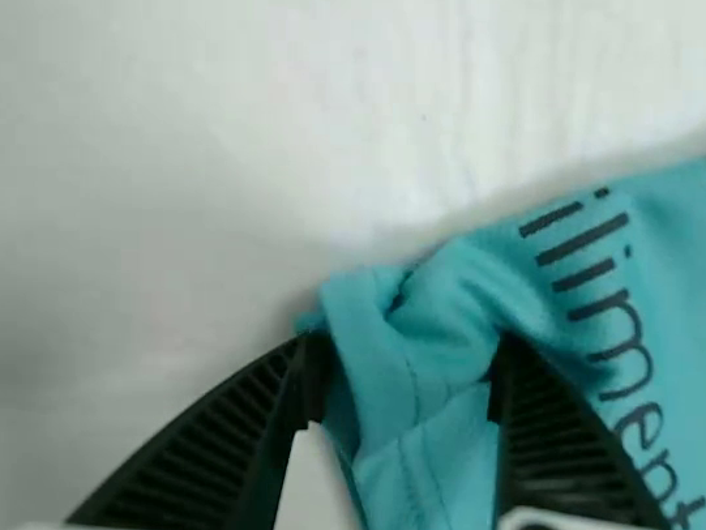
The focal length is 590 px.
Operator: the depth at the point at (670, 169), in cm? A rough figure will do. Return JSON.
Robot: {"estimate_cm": 11}
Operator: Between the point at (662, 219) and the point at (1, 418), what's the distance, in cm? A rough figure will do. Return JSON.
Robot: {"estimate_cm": 15}
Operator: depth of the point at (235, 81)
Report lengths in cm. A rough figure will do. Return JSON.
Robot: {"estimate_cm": 11}
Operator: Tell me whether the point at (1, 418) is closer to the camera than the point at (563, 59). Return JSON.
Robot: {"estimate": false}
